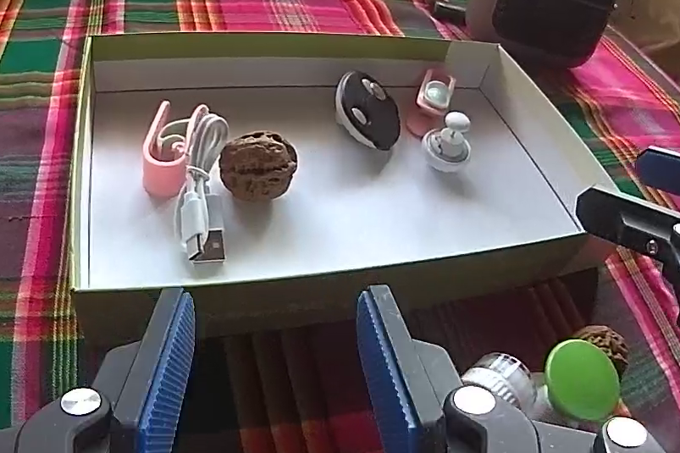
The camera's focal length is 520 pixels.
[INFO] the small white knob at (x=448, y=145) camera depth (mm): 247
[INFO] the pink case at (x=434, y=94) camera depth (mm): 270
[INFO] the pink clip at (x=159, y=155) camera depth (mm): 224
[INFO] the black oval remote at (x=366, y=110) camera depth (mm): 255
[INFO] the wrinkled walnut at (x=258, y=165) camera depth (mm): 211
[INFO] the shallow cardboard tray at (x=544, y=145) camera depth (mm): 268
